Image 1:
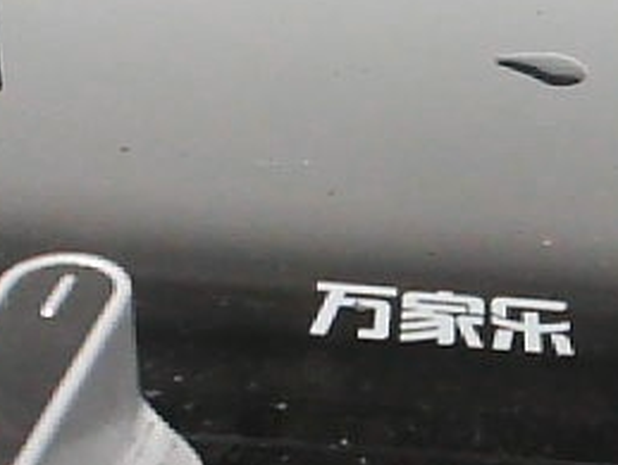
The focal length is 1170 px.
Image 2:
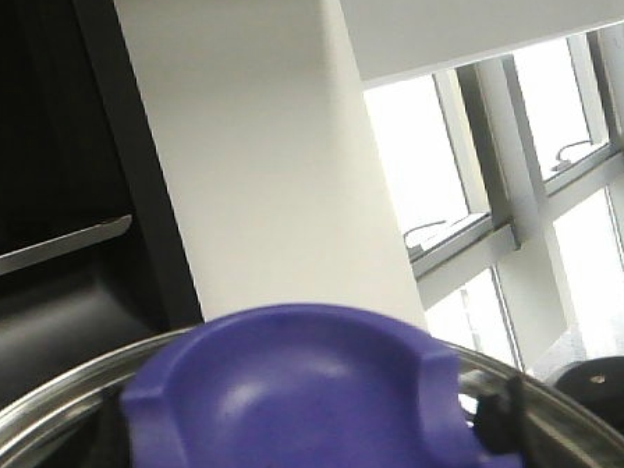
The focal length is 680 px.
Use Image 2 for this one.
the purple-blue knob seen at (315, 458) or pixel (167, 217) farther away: pixel (167, 217)
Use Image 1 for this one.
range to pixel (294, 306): 21.8 centimeters
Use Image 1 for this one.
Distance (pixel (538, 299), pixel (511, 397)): 3.1 centimeters
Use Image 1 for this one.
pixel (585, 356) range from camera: 20.9 centimeters
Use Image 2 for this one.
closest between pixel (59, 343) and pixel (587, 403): pixel (587, 403)
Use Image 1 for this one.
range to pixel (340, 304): 21.9 centimeters
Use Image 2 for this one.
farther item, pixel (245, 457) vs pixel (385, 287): pixel (385, 287)
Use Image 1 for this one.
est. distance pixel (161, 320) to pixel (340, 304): 3.3 centimeters
